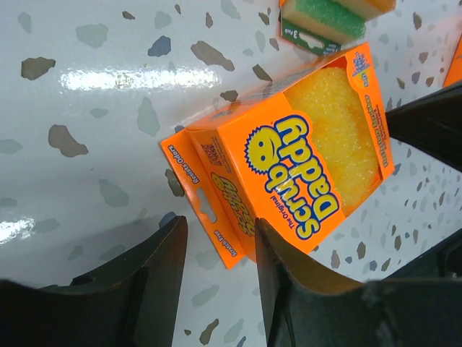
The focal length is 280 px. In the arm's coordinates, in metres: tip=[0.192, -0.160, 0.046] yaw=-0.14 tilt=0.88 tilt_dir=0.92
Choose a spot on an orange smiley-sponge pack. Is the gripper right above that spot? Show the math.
Orange smiley-sponge pack: pixel (292, 155)
Where the gripper would land: (193, 208)
Error right in the image ≈ 0.045 m
Error up in the image ≈ 0.035 m
Image right, in the arm's axes = (cos(yaw), sin(yaw)) = (cos(-0.14), sin(-0.14)) = (0.990, -0.140)
Image up, in the arm's axes = (-sin(yaw), cos(yaw)) = (0.140, 0.990)
Move = error right · image right + error up · image up = 0.045 · (0.990, -0.140) + 0.035 · (0.140, 0.990) = (0.049, 0.028) m
Target = tip + move = (0.192, -0.160) + (0.049, 0.028) = (0.241, -0.132) m
Length of the move = √(0.049² + 0.028²) = 0.056 m
Lined up (within 0.02 m)? 0.056 ≥ 0.02, so no
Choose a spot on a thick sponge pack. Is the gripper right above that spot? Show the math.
Thick sponge pack: pixel (325, 95)
Where the gripper would land: (193, 208)
Error right in the image ≈ 0.070 m
Error up in the image ≈ 0.071 m
Image right, in the arm's axes = (cos(yaw), sin(yaw)) = (cos(-0.14), sin(-0.14)) = (0.990, -0.140)
Image up, in the arm's axes = (-sin(yaw), cos(yaw)) = (0.140, 0.990)
Move = error right · image right + error up · image up = 0.070 · (0.990, -0.140) + 0.071 · (0.140, 0.990) = (0.079, 0.060) m
Target = tip + move = (0.192, -0.160) + (0.079, 0.060) = (0.271, -0.100) m
Length of the move = √(0.079² + 0.060²) = 0.099 m
Lined up (within 0.02 m)? 0.099 ≥ 0.02, so no
